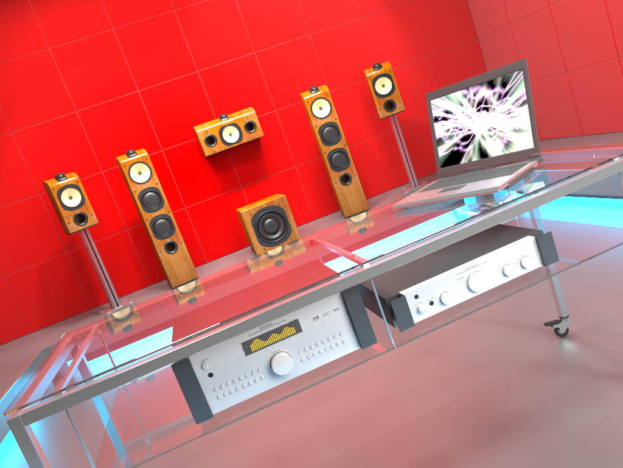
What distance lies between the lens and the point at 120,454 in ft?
3.83

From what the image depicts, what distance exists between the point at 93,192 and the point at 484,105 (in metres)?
3.53

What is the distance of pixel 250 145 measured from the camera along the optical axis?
4.56m

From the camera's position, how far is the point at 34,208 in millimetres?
4222

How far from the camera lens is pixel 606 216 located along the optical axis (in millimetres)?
2995

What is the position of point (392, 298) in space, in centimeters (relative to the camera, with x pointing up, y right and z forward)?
(-15, 19, 125)

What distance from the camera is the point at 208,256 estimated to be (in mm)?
4569

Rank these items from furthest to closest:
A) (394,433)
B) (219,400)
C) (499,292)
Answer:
(394,433)
(499,292)
(219,400)

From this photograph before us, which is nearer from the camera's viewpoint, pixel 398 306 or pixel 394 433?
pixel 398 306

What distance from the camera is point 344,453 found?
1.73 m

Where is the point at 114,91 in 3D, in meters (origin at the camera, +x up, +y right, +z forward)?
(1.12, -1.56, 4.27)

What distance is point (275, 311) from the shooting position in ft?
3.69

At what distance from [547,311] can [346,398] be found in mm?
883

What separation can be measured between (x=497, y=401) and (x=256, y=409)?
2.99ft

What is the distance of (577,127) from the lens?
4176 mm

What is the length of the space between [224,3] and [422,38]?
5.77ft

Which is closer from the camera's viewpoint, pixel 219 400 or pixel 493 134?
pixel 219 400

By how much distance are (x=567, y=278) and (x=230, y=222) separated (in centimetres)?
286

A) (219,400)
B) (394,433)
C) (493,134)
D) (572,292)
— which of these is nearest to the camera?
(219,400)

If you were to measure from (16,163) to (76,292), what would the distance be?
111 cm

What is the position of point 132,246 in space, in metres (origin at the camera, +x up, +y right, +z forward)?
(-0.10, -1.46, 4.42)

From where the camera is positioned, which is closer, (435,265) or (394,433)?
(435,265)

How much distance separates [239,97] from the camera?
450cm
